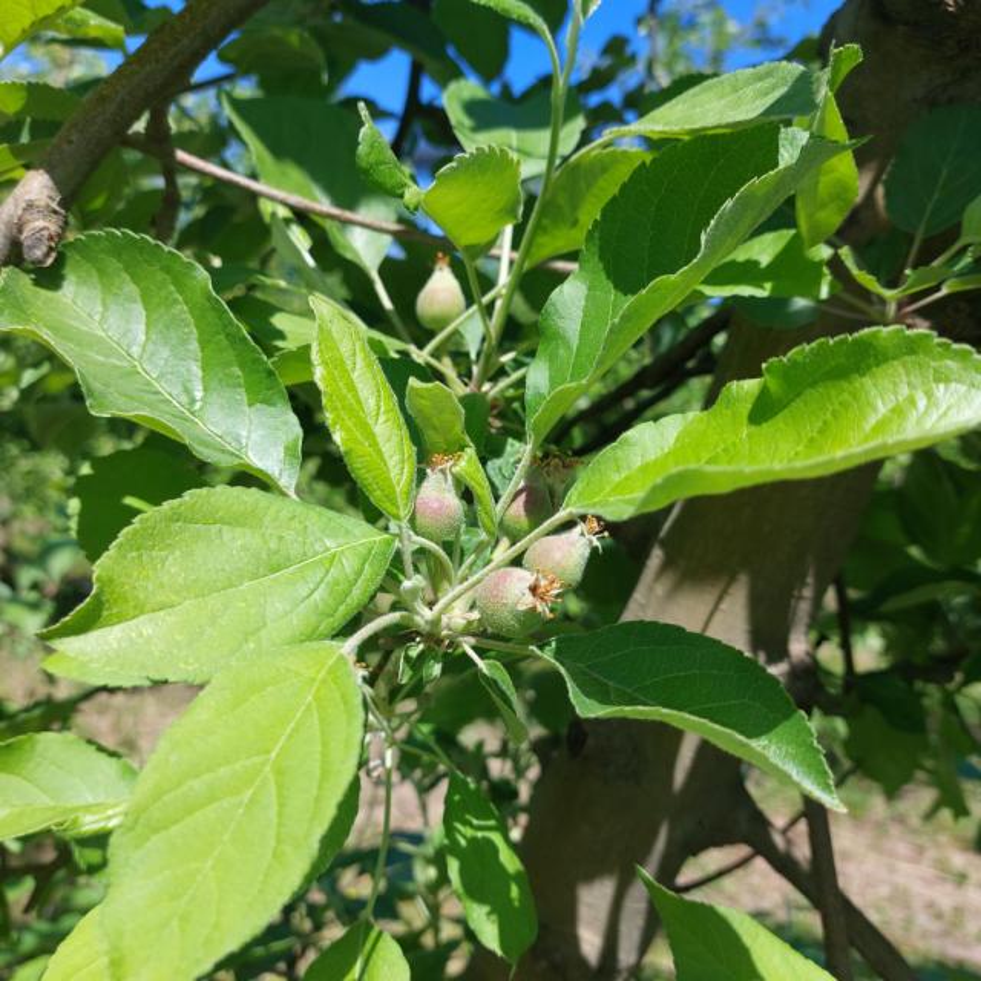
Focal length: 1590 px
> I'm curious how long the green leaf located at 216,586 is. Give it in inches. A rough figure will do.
About 3 in.
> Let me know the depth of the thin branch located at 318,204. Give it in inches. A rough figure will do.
It's roughly 17 in from the lens.
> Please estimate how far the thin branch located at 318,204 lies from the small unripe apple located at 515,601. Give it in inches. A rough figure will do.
I get 7 in.
